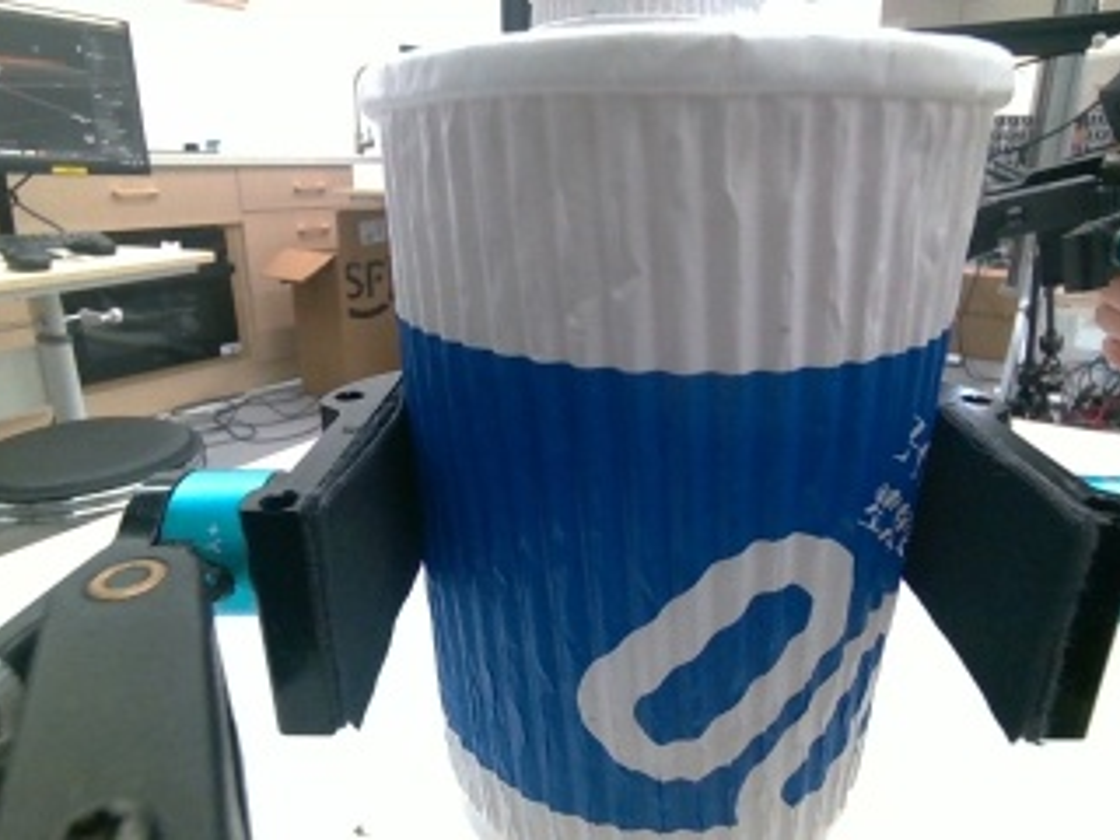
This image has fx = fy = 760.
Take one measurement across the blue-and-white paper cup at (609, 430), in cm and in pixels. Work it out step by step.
Physical size ≈ 5.4 cm
Opposite edges: (414, 430), (929, 430)
Size in pixels = 929 − 414 = 515 px
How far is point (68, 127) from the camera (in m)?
1.573
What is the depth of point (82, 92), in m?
1.582
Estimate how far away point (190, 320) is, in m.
2.569
